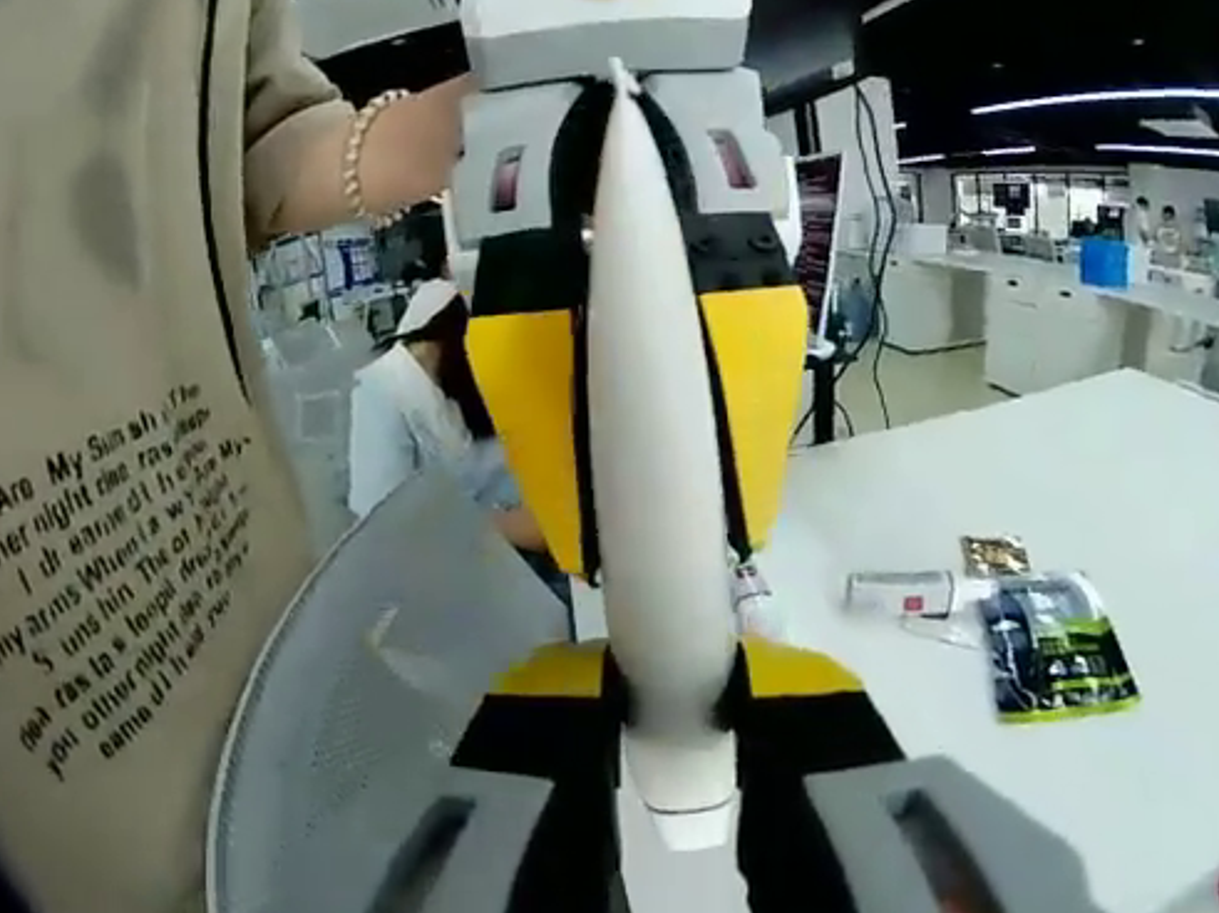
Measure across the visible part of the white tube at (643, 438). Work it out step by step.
Actual size ≈ 2.0 cm
Edge pixels: (591, 443), (715, 432)
Size in pixels = √((715 − 591)² + (443 − 432)²) = 124 px
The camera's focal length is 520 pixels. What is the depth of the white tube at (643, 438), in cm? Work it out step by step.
Depth = focal length × actual size ÷ size in pixels = 520 × 2.0 ÷ 124 = 8.4 cm
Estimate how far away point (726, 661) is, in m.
0.086
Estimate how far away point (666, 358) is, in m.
0.085
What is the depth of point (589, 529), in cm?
9.0
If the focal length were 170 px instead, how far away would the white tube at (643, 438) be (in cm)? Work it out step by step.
Depth = focal length × actual size ÷ size in pixels = 170 × 2.0 ÷ 124 = 2.7 cm
